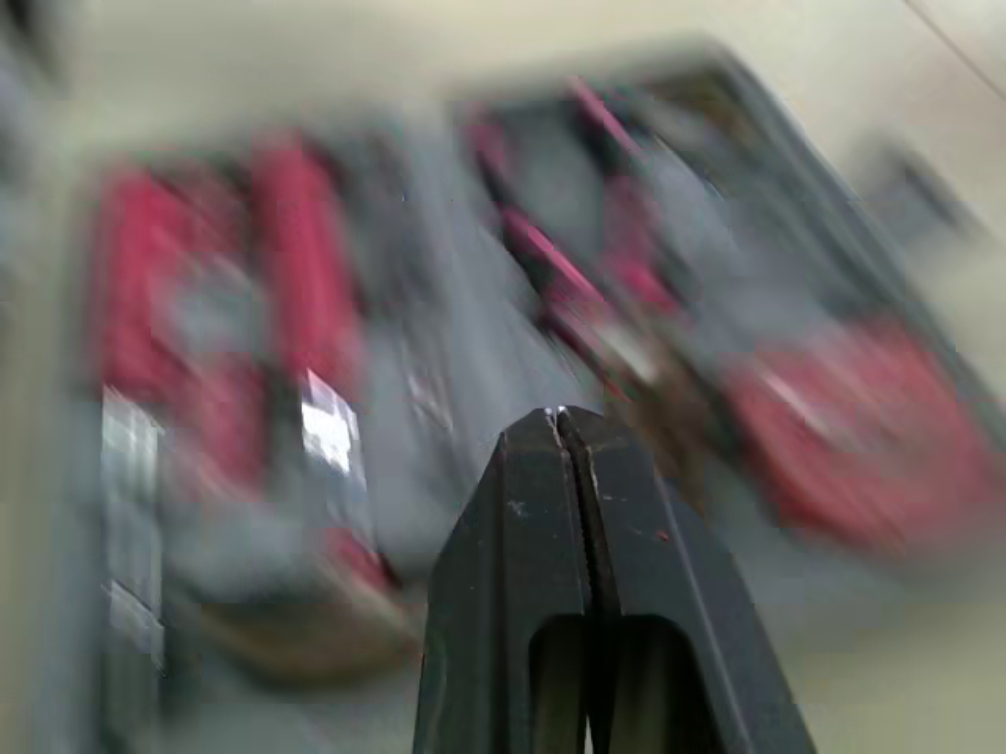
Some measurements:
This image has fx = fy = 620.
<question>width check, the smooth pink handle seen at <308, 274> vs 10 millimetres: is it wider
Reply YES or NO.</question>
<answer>YES.</answer>
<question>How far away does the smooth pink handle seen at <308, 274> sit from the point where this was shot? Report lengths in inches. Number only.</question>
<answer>7</answer>
